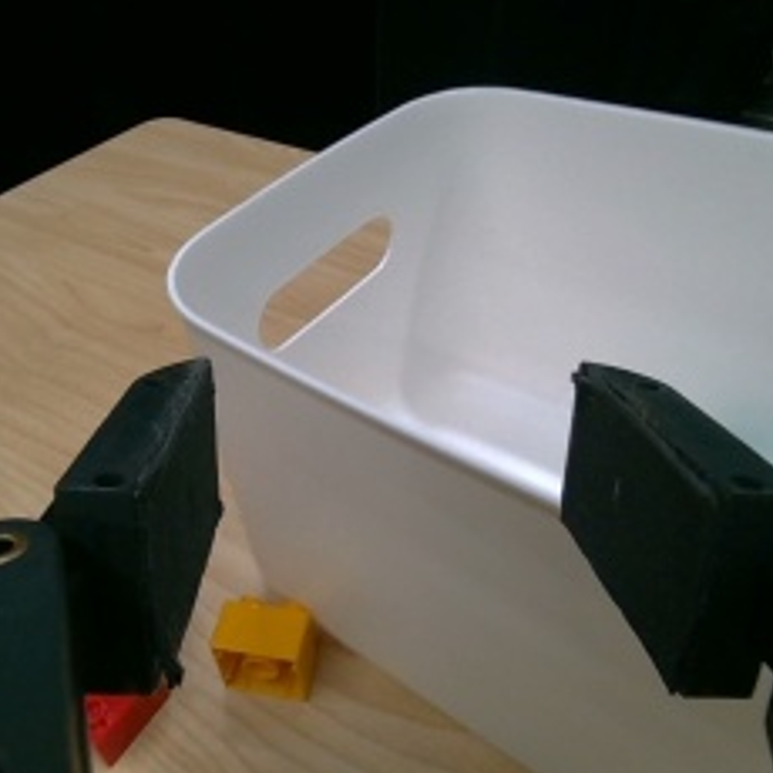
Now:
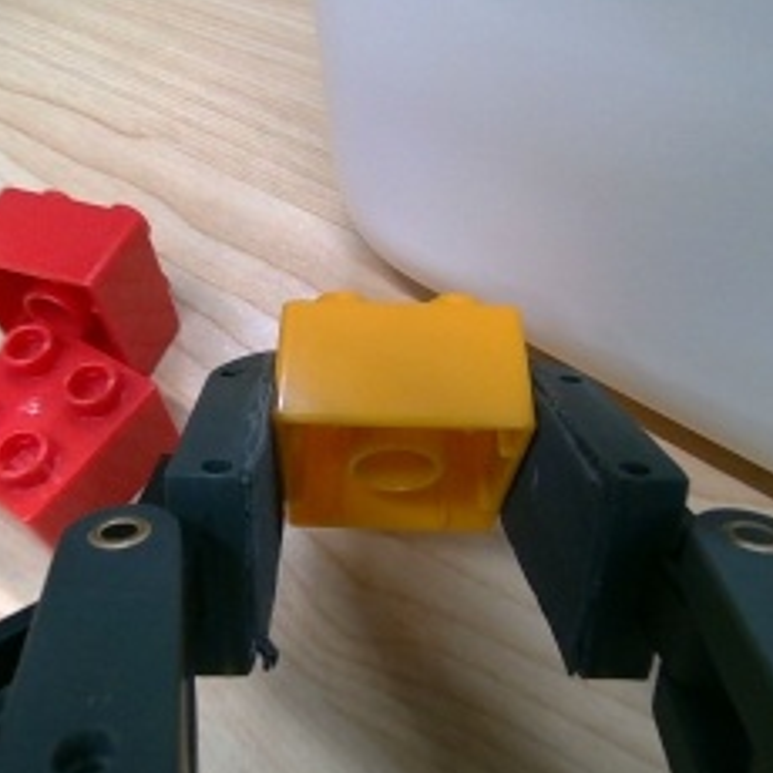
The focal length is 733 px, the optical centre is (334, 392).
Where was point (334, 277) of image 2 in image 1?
[254, 592]
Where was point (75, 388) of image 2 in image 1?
hidden
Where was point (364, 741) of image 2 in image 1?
out of view
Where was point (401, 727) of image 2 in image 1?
out of view
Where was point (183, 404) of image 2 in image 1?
hidden
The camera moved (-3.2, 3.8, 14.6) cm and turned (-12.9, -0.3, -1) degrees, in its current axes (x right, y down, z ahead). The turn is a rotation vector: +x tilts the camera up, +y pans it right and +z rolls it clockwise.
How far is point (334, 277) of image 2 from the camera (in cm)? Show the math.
Same point in image 1: (254, 592)
Lens distortion: small
Without the rotation = (254, 592) rotated by (12.9, 0.3, 1) degrees = (259, 421)
Parallax in y = 421 - 277 = 144 px
Pixels from centre = 421 - 392 = 29 px
Depth = (focal length × move down - pixels from centre × move ahead) / parallax = (733 × 3.8 - 29 × 14.6) / 144 = (2785.4 - 423.4) / 144 = 2362 / 144 = 16.4 cm
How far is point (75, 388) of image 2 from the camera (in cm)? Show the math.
Same point in image 1: hidden, so can't triangulate
Estimated depth ≈ 12.5 cm
